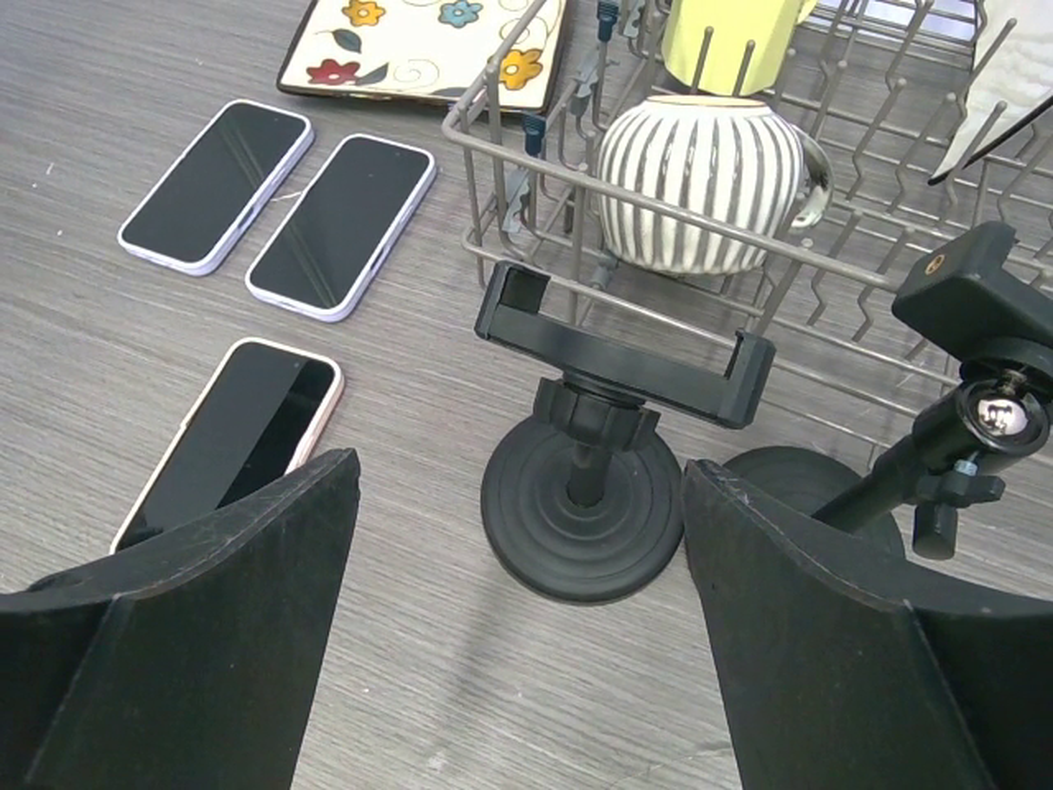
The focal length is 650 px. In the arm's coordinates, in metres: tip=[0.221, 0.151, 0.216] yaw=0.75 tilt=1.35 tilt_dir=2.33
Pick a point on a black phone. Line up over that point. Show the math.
Black phone: at (260, 412)
Spot straight below the gripper: (537, 611)
Error right in the image ≈ -0.160 m
Error up in the image ≈ 0.107 m
Image right, in the arm's axes = (cos(yaw), sin(yaw)) = (cos(0.75), sin(0.75)) = (0.732, 0.682)
Image up, in the arm's axes = (-sin(yaw), cos(yaw)) = (-0.682, 0.732)
Move = error right × image right + error up × image up = -0.160 × (0.732, 0.682) + 0.107 × (-0.682, 0.732) = (-0.190, -0.031) m
Goal = tip + move = (0.221, 0.151) + (-0.190, -0.031) = (0.031, 0.120) m
Length of the move = √((-0.190)² + (-0.031)²) = 0.193 m
Lined up to begin with (within 0.02 m)? 0.193 ≥ 0.02, so no
